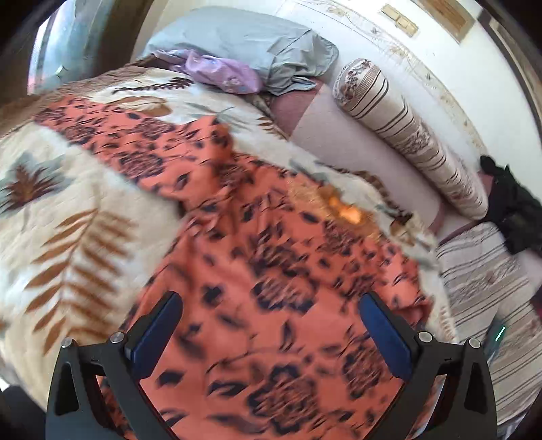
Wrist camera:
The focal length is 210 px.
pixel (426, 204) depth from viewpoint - 0.61m
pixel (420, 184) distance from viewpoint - 0.58m
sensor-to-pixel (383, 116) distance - 0.44m
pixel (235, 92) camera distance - 0.46m
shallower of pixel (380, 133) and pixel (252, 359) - pixel (252, 359)
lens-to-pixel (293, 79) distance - 0.49m
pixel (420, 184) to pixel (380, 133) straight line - 0.25m
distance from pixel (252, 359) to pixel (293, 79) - 0.66m
